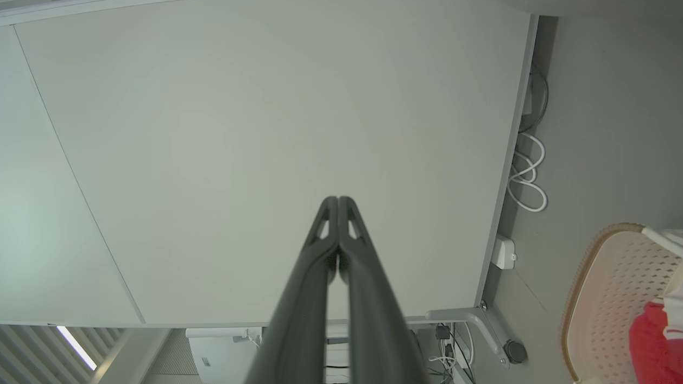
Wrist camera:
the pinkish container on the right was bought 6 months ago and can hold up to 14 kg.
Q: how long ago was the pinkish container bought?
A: it was bought 6 months ago.
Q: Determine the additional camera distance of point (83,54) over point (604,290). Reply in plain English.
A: The additional distance from the camera to point (83,54), beyond point (604,290), is 0.177 m.
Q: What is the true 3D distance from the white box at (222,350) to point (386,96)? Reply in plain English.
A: The direct distance between the white box at (222,350) and point (386,96) works out to 1.143 m.
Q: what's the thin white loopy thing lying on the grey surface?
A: a cable
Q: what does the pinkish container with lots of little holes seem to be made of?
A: plastic
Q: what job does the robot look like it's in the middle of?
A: probably handling laundry
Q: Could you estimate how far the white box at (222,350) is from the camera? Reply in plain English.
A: The estimated depth of the white box at (222,350) from the camera is 1.067 m.
